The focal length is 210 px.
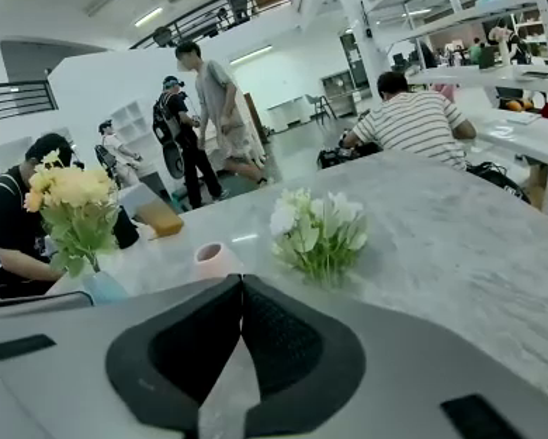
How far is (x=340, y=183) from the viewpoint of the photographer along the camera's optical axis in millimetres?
518

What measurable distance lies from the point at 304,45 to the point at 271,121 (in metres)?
2.06

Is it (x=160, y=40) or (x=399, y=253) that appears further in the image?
(x=160, y=40)

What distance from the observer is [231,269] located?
0.749ft

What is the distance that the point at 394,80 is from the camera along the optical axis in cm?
97.5

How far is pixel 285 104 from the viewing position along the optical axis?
4714mm

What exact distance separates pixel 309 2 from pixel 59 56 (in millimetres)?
5905

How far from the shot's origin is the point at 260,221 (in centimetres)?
50.0

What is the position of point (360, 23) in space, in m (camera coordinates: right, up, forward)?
(1.100, 2.162, 1.745)

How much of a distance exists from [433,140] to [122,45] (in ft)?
21.13

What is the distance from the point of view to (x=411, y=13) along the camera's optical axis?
1.62 metres

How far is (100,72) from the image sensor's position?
249.1cm

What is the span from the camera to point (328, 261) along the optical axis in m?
0.29

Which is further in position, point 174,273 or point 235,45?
point 235,45

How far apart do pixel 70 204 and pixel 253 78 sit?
5.40m

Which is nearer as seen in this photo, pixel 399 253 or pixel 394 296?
pixel 394 296

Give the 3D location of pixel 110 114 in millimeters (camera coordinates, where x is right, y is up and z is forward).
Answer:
(-2969, 1800, 2837)
